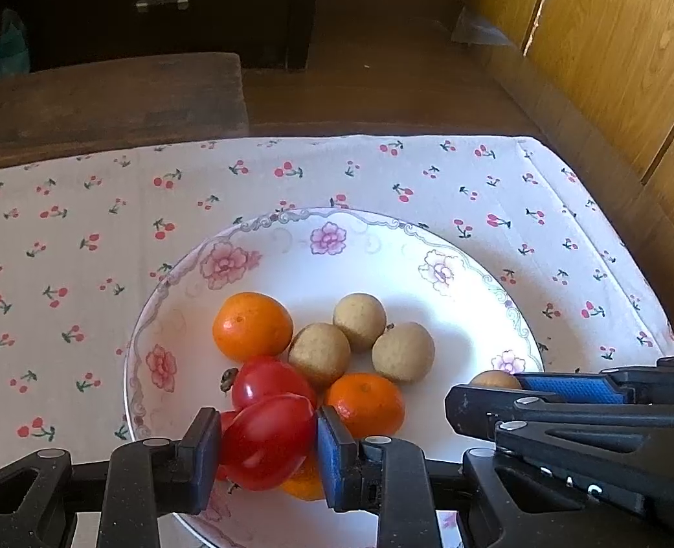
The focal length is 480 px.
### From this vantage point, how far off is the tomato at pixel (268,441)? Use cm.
13.8 centimetres

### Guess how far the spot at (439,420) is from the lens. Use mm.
219 millimetres

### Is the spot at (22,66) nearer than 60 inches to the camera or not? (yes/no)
Yes

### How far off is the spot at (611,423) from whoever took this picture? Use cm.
10.4 centimetres

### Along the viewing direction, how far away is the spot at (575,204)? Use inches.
14.0 inches

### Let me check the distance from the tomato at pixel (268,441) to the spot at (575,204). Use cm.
32.4 centimetres

